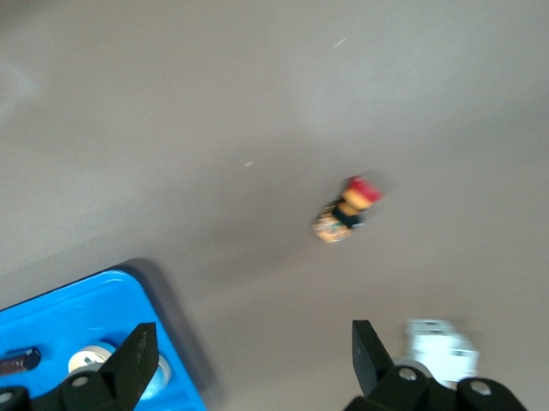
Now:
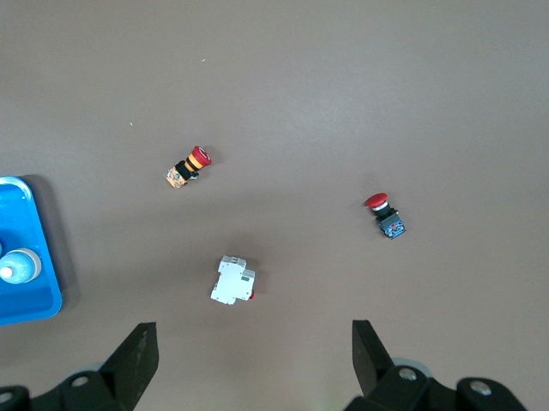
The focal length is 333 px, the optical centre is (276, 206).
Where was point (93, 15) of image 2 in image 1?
[165, 21]
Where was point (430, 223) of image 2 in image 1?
out of view
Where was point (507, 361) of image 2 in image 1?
out of view
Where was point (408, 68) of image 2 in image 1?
out of view
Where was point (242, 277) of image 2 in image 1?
[453, 352]
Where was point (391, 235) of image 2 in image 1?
out of view
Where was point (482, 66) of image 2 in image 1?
out of view
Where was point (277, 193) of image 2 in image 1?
[485, 219]
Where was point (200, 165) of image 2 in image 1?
[366, 204]
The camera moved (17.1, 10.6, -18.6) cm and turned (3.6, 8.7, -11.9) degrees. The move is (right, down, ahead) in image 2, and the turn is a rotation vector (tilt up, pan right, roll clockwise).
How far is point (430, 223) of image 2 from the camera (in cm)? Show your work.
Same point in image 1: out of view, so can't triangulate
Depth by eye ≈ 60.5 cm
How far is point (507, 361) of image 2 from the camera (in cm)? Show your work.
Same point in image 1: out of view, so can't triangulate
Depth by eye ≈ 65.1 cm
